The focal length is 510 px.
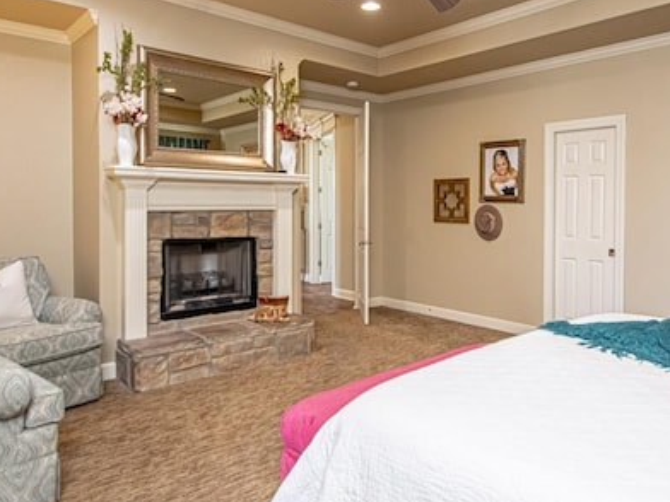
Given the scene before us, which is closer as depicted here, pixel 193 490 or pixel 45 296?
pixel 193 490

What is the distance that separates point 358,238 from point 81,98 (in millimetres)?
3531

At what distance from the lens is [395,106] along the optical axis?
20.8 feet

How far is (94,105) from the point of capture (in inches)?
152

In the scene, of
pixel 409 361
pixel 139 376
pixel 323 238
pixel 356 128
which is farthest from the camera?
pixel 323 238

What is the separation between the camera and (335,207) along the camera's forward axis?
24.6 feet

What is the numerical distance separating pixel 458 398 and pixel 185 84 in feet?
11.6

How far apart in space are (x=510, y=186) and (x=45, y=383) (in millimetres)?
4298

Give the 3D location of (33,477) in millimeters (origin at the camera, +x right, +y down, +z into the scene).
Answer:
(-1286, 963, 2324)

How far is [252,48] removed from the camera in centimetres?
449

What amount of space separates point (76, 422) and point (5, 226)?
1811mm

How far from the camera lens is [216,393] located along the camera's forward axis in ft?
12.0

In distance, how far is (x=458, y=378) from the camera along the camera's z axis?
1750mm

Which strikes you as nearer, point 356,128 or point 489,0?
point 489,0

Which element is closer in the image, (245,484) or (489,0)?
(245,484)

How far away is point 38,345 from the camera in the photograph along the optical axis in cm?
326

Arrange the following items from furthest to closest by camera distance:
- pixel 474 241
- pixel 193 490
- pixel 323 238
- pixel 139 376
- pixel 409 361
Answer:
pixel 323 238
pixel 474 241
pixel 409 361
pixel 139 376
pixel 193 490

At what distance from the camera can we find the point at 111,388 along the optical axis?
12.6 ft

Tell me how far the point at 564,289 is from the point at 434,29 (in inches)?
110

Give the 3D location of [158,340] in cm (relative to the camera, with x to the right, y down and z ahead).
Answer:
(-132, 67, 398)

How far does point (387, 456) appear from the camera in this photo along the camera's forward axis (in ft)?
4.62

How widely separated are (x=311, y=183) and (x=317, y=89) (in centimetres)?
276

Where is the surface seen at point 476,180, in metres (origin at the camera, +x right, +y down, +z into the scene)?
(1.55, -0.78, 5.45)
